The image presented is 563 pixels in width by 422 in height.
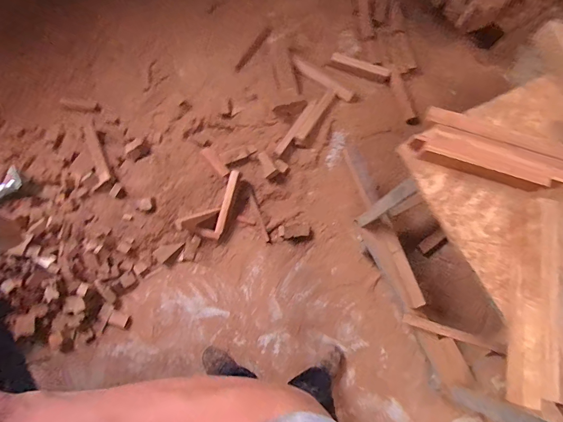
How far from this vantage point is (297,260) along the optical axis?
1.362 m

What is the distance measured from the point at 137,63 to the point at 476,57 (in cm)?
157.0

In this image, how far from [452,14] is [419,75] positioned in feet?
0.933

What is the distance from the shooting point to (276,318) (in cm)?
131.1

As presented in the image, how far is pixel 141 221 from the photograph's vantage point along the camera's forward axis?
1306 millimetres

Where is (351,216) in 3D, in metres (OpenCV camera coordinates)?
(0.290, 0.021, 1.401)

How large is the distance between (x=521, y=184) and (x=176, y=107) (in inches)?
50.21

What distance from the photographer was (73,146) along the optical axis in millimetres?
1384

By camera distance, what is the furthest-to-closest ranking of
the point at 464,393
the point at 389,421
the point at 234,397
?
the point at 389,421 > the point at 464,393 > the point at 234,397

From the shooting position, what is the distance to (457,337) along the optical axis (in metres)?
1.094

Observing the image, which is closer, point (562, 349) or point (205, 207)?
point (562, 349)

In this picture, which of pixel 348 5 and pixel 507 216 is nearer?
pixel 507 216

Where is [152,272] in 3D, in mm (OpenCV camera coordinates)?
(-503, 238, 1317)

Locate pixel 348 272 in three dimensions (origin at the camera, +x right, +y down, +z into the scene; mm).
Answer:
(268, 247, 1355)

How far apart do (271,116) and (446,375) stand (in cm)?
120.0

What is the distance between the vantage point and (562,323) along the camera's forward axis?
598 mm

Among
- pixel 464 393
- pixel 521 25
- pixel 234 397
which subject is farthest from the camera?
pixel 521 25

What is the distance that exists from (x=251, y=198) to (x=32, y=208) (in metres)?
0.816

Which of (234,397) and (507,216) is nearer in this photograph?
(234,397)

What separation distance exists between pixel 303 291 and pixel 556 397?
863 mm

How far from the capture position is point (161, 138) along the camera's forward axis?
1.398 metres

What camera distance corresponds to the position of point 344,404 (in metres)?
1.188

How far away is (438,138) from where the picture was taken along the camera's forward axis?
69.2cm
